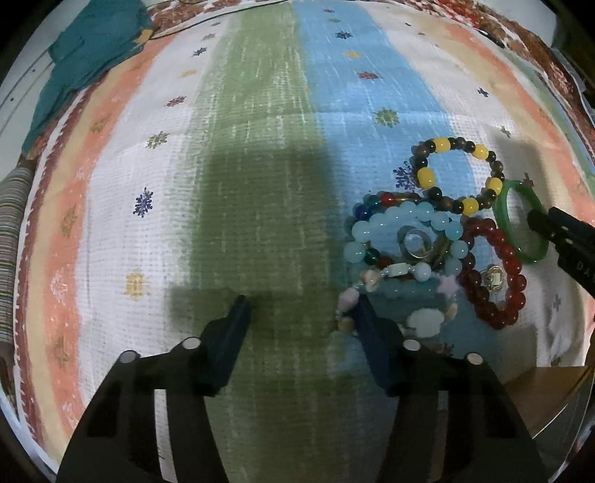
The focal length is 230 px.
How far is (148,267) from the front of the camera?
122mm

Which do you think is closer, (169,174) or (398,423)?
(398,423)

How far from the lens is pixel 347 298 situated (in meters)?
0.11

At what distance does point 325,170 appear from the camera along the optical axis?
0.455 feet

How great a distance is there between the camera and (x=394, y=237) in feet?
0.41

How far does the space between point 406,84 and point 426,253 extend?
0.534 feet

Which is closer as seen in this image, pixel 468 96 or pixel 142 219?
pixel 142 219

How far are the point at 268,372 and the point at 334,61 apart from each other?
26.6cm

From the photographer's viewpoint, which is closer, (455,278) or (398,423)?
(398,423)

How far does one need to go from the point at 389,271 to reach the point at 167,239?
134mm

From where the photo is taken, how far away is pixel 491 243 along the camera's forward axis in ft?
0.39

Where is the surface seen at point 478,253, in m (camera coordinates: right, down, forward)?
(0.118, 0.006, 0.119)

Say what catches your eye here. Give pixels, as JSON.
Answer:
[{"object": "pale blue bead bracelet", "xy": [402, 230]}, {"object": "red bead bracelet", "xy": [494, 275]}, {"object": "teal cloth", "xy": [93, 48]}]

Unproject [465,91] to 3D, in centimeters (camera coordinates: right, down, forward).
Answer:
(17.9, -16.8, 15.7)

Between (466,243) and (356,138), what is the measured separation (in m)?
0.10

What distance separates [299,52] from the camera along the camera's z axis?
181 millimetres

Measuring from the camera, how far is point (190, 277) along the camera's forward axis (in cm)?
12.0

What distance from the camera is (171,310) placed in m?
0.12
